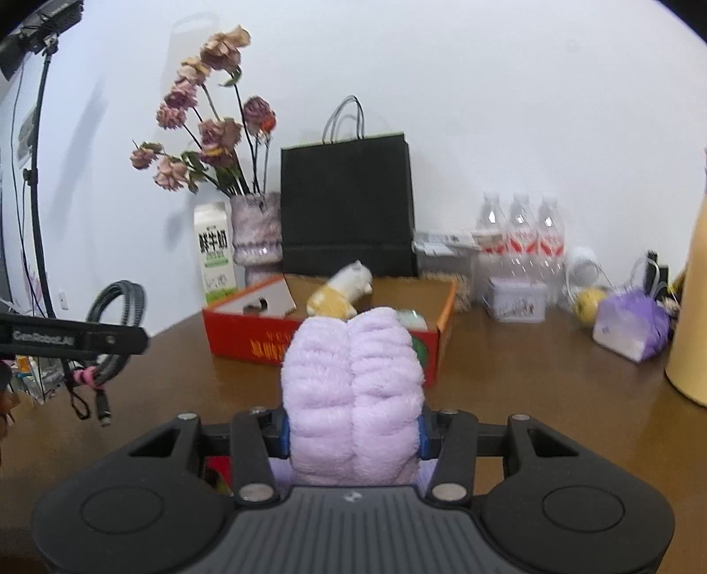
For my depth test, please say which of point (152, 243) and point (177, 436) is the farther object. point (152, 243)
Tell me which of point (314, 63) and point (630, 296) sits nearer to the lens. point (630, 296)
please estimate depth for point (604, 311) ~15.2 in
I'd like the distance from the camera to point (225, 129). ~19.1 in
